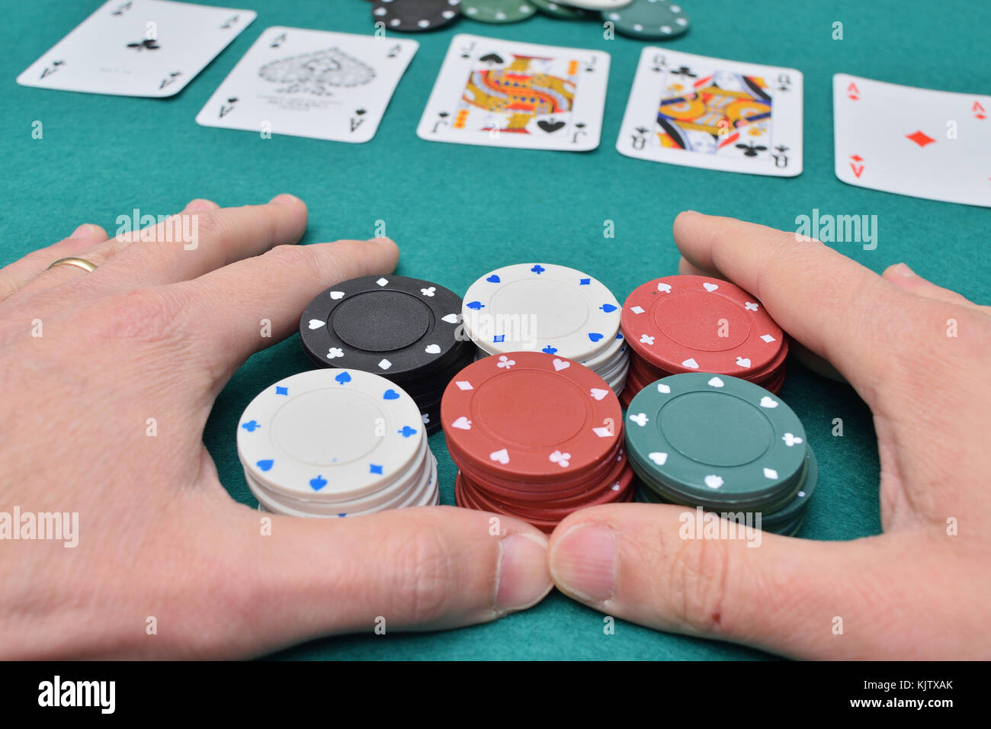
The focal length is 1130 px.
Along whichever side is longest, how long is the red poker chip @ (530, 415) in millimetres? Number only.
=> 39
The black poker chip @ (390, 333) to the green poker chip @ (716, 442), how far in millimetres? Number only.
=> 82
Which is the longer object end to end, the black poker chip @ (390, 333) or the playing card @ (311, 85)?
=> playing card
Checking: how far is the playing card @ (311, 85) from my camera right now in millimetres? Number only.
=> 412
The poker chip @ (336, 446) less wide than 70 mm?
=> Yes.
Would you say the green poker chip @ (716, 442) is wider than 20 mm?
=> Yes.
